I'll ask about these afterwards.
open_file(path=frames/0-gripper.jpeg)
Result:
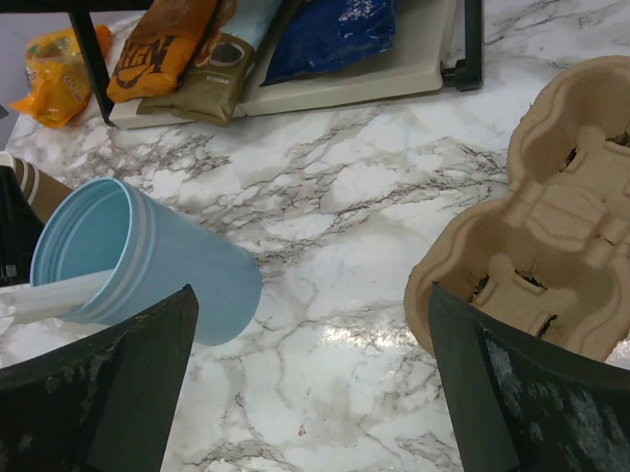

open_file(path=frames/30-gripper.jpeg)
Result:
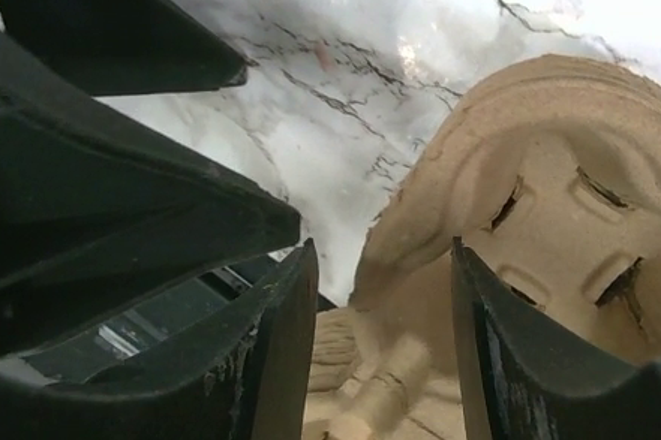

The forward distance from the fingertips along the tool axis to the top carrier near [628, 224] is 2.1 cm.
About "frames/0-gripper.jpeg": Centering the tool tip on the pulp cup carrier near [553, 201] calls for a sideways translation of 13.6 cm right.
